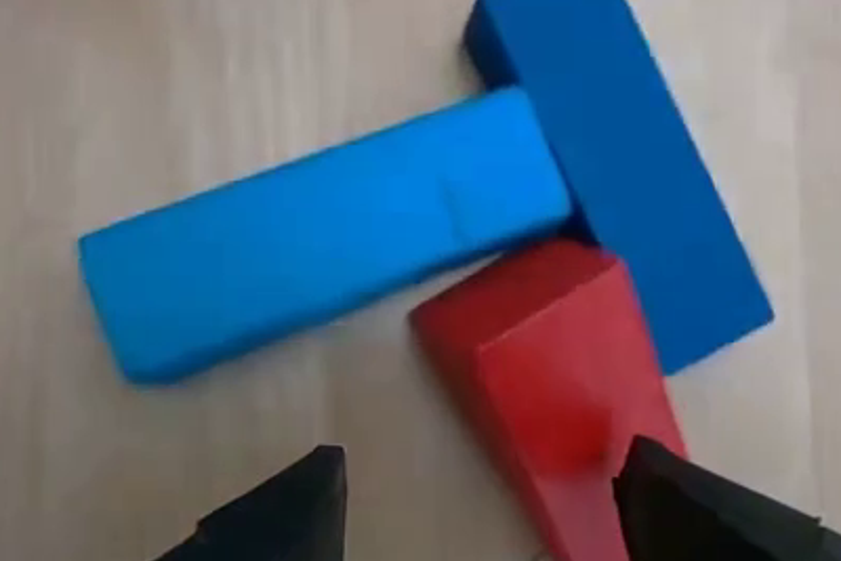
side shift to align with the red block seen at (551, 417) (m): right: 0.010
